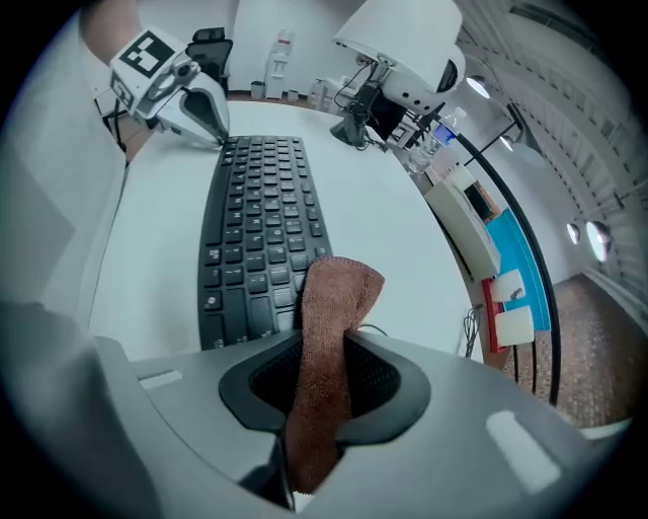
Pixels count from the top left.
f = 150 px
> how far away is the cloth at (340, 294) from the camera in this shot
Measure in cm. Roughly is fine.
11cm
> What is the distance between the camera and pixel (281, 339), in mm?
87mm
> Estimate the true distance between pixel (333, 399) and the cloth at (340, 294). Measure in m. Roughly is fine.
0.07m
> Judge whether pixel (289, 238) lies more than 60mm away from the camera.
yes
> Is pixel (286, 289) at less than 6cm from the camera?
no
